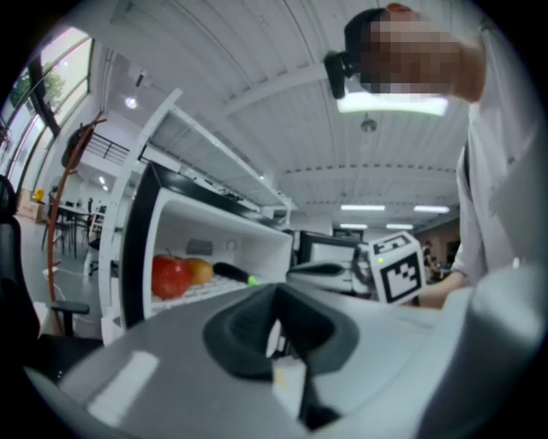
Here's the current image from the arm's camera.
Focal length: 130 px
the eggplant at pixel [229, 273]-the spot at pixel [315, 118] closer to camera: the eggplant at pixel [229, 273]
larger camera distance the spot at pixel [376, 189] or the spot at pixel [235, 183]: the spot at pixel [376, 189]
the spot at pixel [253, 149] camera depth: 6.3 ft
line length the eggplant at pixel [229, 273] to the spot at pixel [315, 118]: 6.6 ft
